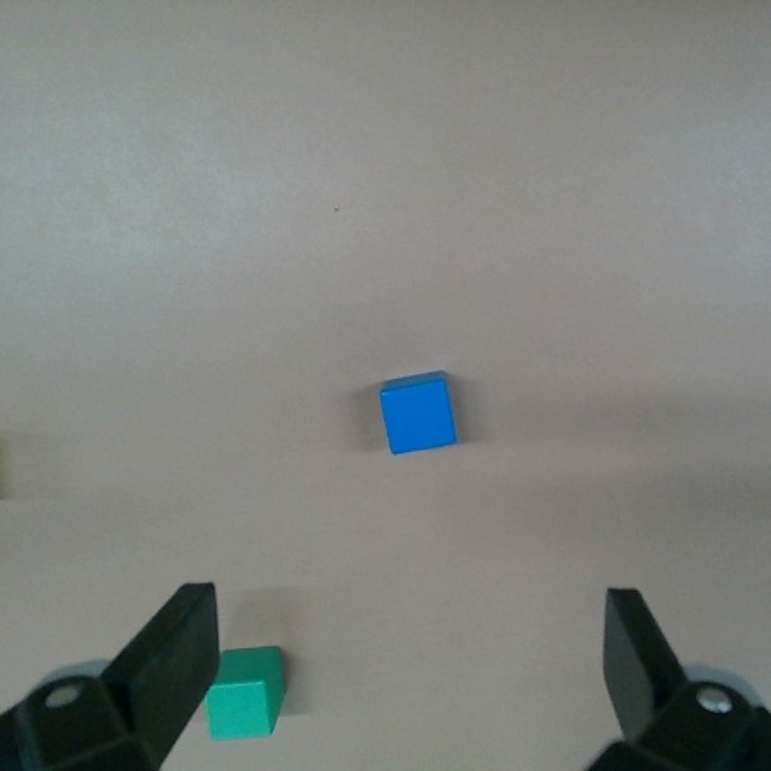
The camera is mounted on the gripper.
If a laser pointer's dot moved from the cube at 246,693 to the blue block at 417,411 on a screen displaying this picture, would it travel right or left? right
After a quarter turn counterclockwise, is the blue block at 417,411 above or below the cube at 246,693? above
